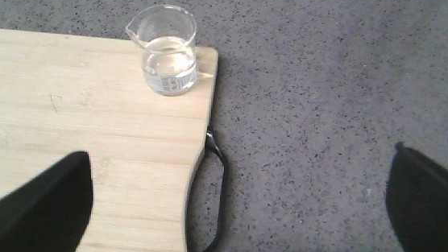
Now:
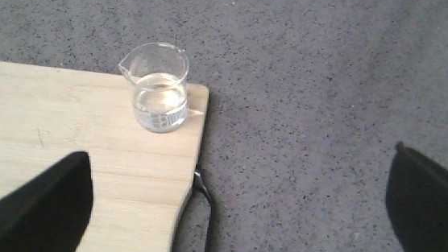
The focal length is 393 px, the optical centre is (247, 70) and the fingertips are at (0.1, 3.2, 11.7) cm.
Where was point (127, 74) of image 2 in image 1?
[135, 38]
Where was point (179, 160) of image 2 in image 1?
[190, 122]
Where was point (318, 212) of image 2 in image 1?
[330, 169]
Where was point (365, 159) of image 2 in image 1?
[377, 118]
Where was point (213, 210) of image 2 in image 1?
[226, 169]
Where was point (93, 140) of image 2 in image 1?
[104, 104]
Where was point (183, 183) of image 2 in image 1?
[195, 144]
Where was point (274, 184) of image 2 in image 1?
[285, 144]
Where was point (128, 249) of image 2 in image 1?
[144, 207]
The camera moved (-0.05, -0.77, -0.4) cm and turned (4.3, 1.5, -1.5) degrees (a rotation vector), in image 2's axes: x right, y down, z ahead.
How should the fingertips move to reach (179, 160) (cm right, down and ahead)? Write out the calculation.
Same point in image 1: (190, 122)
Lens distortion: small
Without the rotation = (190, 122) rotated by (-4.3, -1.5, 1.5) degrees = (177, 151)
Disparity in y = 151 - 160 = -9 px, too small to triangulate
Estimated depth ≈ 31.0 cm
Right of the camera = (x - centre x) * depth / focal length = (179 - 247) * 31.0 / 393 = -5.4 cm
Down from the camera = (y - centre y) * depth / focal length = (160 - 70) * 31.0 / 393 = 7.1 cm
From the fingertips = (right, down, depth) - fingertips = (-5.4, 7.1, 31.0) - (0.1, 3.2, 11.7) = (-5.5, 3.9, 19.3) cm
Would closing now pinch that exact spot? no
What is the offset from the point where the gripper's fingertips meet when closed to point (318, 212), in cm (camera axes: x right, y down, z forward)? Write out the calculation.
Same point in image 1: (330, 169)
Lens distortion: small, but the shift is too small to rely on once the turn is undone
Estimated depth ≈ 31.0 cm
Right of the camera = (x - centre x) * depth / focal length = (318 - 247) * 31.0 / 393 = 5.6 cm
Down from the camera = (y - centre y) * depth / focal length = (212 - 70) * 31.0 / 393 = 11.2 cm
From the fingertips = (right, down, depth) - fingertips = (5.6, 11.2, 31.0) - (0.1, 3.2, 11.7) = (5.5, 8.0, 19.3) cm
Would closing now pinch that exact spot? no
